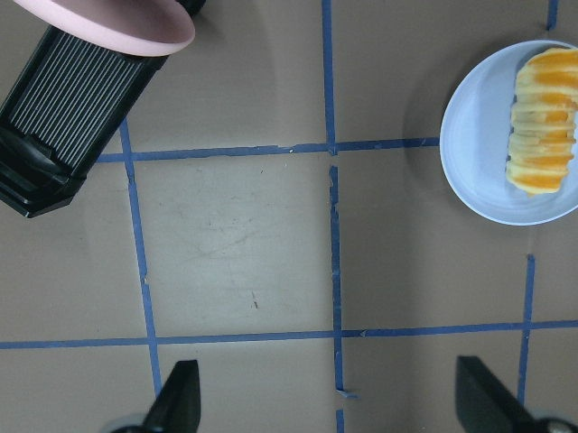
<question>Estimate the distance from the camera to the spot at pixel column 70, row 411. Answer in centimetres.</question>
<answer>It's about 57.5 cm away.</answer>
<question>What's the z-distance of the spot at pixel column 535, row 131 from the camera (centimetres)?</question>
<answer>Roughly 44.0 cm from the viewpoint.</answer>
<question>what depth is the spot at pixel column 337, row 271 at
Answer in centimetres.</question>
<answer>52.3 cm from the camera.</answer>
<question>the depth at the spot at pixel column 32, row 295 (centimetres)?</question>
<answer>Around 53.7 cm.</answer>
<question>Distance from camera to the spot at pixel column 395, row 127: does it exceed 20 cm? Yes or no?</question>
<answer>Yes.</answer>
<question>At what distance from the camera does the spot at pixel column 83, row 403 appear (centimetres)?</question>
<answer>Looks like 57.2 cm.</answer>
<question>Work out how far the spot at pixel column 16, row 312 is from the camera's viewpoint. Answer in centimetres.</question>
<answer>54.3 cm, roughly.</answer>
<question>Give the 3D distance separating the spot at pixel column 32, row 295 and the spot at pixel column 70, row 411. Answer in centimetres.</question>
<answer>The distance is about 17.5 cm.</answer>
